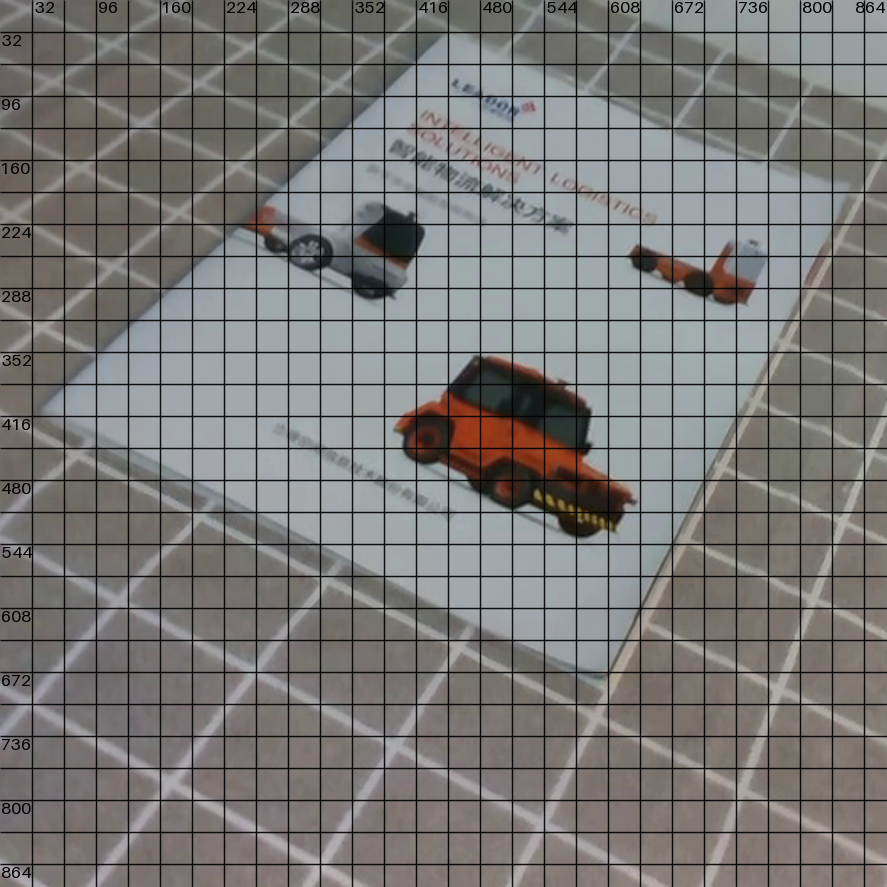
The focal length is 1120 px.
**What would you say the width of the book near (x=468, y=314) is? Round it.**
Somewhere near 22 cm.

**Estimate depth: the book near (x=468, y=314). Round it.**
Maybe 45 cm.

